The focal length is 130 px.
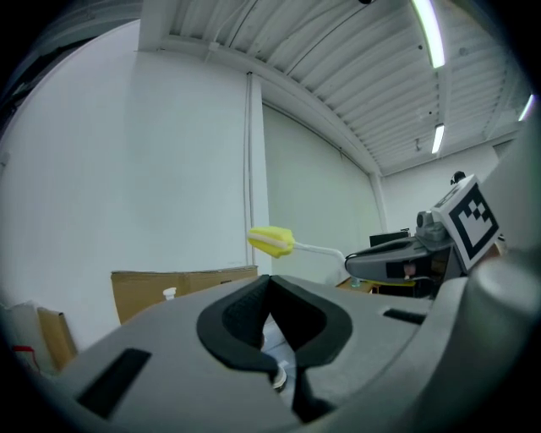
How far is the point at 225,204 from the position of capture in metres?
0.589

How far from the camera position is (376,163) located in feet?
10.940

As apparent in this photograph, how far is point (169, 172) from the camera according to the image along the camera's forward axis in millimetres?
468

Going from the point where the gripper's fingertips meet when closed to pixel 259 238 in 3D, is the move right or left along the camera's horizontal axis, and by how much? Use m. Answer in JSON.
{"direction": "left", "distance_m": 0.026}

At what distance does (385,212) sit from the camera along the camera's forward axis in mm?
3009

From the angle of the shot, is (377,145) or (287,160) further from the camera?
(377,145)

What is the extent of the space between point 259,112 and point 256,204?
0.757 m

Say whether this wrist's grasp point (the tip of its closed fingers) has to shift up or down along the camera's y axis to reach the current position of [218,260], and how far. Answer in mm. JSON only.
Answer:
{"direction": "down", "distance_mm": 145}

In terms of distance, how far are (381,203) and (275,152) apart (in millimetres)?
3827

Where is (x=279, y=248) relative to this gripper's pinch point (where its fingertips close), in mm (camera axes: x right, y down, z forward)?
(8, 3, 97)

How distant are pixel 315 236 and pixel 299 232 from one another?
0.231 meters

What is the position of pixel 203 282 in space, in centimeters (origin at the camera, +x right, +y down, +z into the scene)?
(-26.1, 26.8, 43.1)

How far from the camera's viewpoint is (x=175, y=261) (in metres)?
0.417

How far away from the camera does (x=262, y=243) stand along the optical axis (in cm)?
22.4

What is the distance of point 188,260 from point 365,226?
2799 mm

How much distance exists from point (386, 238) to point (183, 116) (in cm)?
193.5

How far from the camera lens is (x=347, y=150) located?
2339 mm

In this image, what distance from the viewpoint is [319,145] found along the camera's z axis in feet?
5.643

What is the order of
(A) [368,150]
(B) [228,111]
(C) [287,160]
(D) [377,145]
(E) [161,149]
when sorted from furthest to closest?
(A) [368,150] → (D) [377,145] → (C) [287,160] → (B) [228,111] → (E) [161,149]

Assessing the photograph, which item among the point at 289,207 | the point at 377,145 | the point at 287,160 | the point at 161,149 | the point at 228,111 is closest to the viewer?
the point at 161,149

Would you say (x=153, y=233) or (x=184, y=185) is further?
(x=184, y=185)

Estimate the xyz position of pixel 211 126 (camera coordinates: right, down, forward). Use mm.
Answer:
(-343, -520, 624)

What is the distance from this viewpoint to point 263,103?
1208 millimetres

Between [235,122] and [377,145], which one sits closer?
[235,122]

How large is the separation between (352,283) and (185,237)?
4.154 ft

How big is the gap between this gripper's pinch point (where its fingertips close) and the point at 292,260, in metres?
0.935

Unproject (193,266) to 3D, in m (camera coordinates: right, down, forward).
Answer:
(-0.311, 0.212, 0.450)
